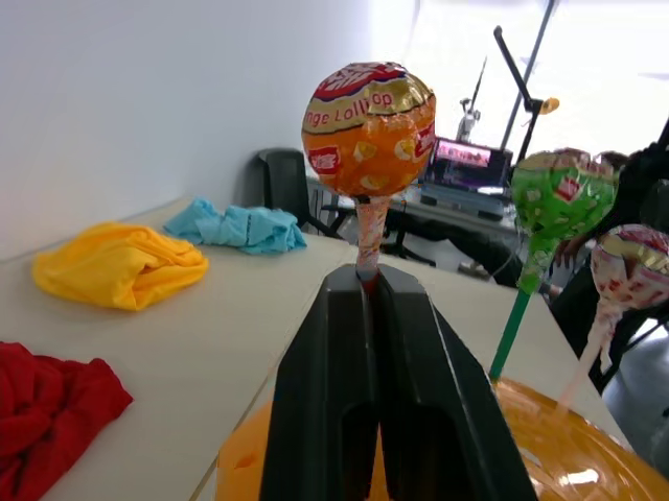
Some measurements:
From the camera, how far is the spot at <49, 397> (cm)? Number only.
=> 33.5
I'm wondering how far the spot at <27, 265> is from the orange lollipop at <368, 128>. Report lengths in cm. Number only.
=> 64.4
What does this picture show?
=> A dark gripper is in front of wrapped lollipops on a pale table, with crumpled coloured cloths to the left and a workspace with a screen in the background.
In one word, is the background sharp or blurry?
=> Blurry
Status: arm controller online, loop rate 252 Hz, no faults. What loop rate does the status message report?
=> 252 Hz
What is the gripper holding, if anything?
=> It is holding an orange wrapped lollipop by its stick.
